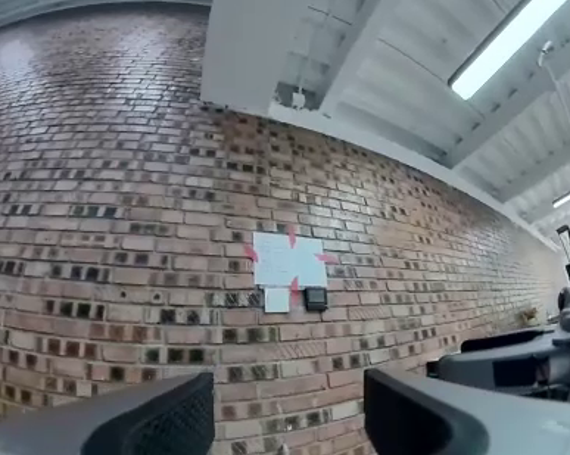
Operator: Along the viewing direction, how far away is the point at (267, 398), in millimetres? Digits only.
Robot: 572
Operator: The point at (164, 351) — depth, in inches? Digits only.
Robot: 21.9
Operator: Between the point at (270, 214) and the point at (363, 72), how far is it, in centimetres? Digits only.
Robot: 135.8
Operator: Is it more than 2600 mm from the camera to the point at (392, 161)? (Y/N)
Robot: N
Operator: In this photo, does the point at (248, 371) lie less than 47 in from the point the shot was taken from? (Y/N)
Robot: Y
